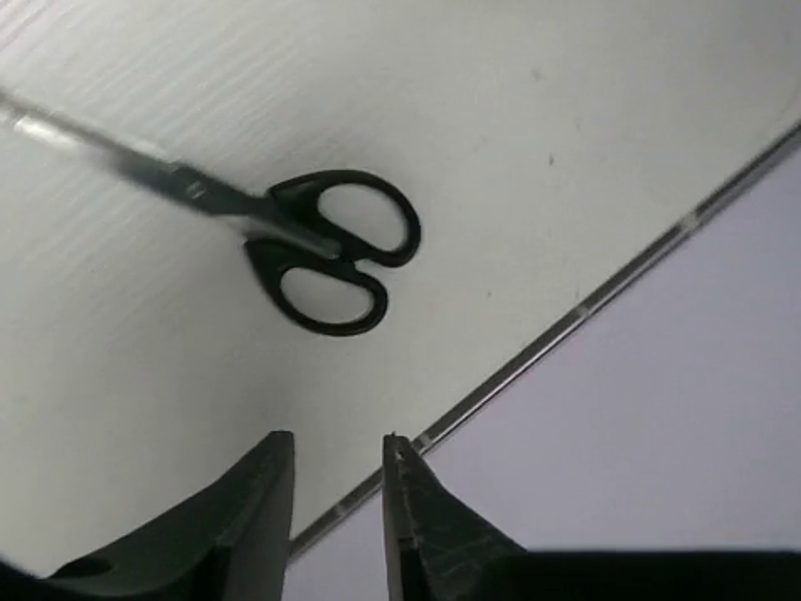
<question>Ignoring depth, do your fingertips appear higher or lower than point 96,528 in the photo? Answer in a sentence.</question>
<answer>In the photo, the fingertips appear higher than point 96,528.</answer>
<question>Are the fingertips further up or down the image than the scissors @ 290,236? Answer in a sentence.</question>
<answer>In the image, the fingertips appear further down.</answer>
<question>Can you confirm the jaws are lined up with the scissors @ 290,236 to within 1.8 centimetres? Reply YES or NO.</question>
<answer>NO</answer>
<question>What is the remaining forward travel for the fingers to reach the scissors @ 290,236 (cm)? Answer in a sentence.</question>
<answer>Measured along the approach axis, the fingertips are short of the scissors @ 290,236 by 11.1 centimetres.</answer>
